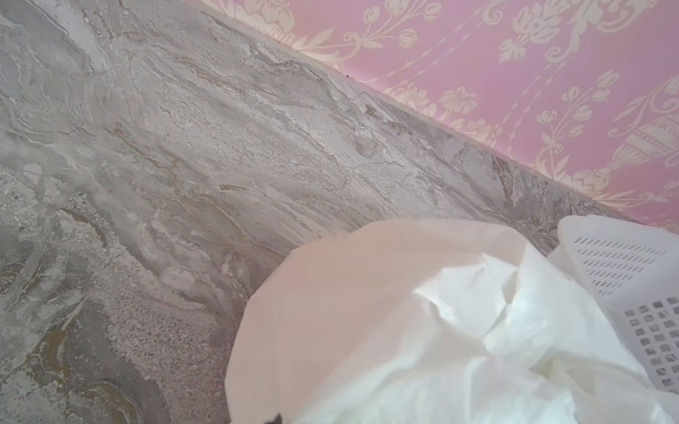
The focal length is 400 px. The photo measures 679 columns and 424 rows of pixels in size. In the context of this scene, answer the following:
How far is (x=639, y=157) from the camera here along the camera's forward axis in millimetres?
663

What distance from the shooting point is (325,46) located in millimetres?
517

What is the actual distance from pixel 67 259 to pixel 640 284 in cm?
59.6

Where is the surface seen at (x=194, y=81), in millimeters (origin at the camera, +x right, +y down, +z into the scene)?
(-143, -120, 380)

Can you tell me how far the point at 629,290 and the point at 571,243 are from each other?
22.5cm

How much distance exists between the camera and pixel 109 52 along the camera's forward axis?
0.342m

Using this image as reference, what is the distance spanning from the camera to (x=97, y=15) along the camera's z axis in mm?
356

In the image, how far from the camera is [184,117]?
35.2 cm

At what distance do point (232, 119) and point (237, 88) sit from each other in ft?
0.142

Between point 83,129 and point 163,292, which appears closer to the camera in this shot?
point 163,292

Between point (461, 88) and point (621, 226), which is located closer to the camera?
point (621, 226)

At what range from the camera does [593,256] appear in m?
0.447

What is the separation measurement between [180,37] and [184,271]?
9.65 inches

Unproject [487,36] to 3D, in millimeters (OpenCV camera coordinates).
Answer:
(172, -197, 512)

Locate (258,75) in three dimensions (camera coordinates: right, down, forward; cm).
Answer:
(-9.0, -14.0, 43.3)

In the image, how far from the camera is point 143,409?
228 millimetres

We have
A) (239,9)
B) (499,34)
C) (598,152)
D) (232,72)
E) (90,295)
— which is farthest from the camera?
(598,152)

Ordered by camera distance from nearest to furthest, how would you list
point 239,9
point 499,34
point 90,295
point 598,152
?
1. point 90,295
2. point 239,9
3. point 499,34
4. point 598,152

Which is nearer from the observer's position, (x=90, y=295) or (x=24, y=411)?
(x=24, y=411)

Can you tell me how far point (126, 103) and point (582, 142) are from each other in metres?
0.618

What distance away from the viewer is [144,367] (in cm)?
23.9

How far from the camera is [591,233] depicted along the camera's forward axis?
1.339 ft

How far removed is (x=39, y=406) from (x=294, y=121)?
0.316m
